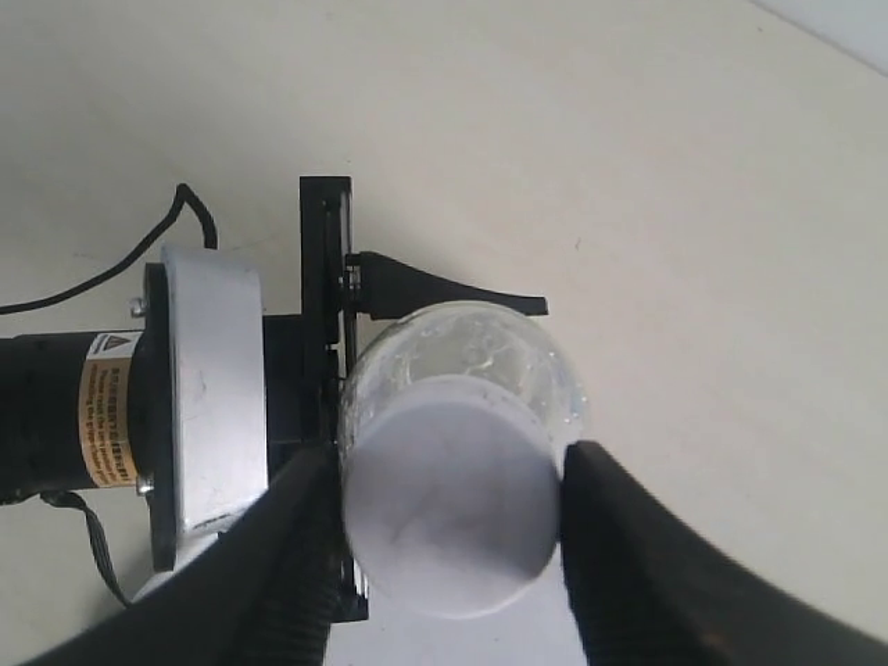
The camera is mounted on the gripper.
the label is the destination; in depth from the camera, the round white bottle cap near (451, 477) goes farther
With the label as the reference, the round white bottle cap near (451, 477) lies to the right in the picture.
